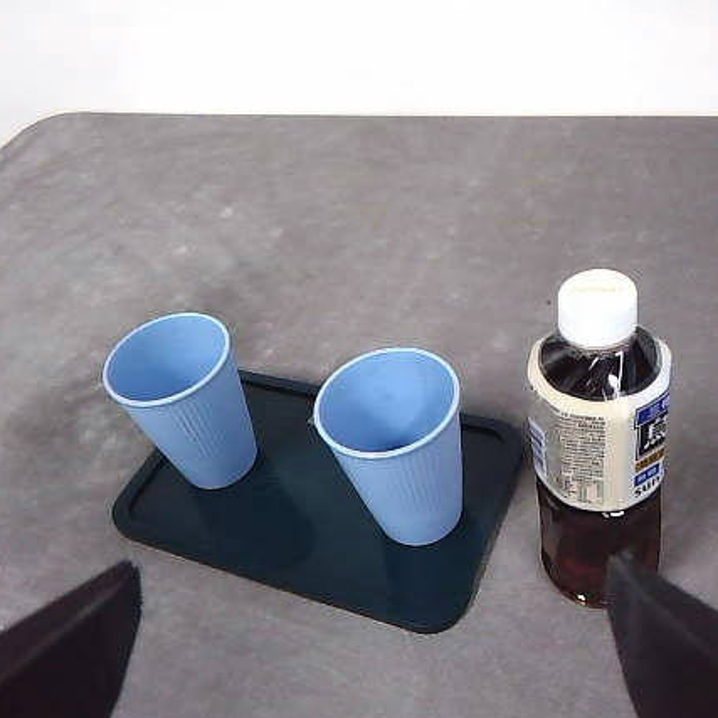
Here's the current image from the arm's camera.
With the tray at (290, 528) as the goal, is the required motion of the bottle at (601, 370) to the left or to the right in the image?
left
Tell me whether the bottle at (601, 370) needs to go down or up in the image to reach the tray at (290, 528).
down
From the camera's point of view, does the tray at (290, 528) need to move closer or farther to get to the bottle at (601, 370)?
closer
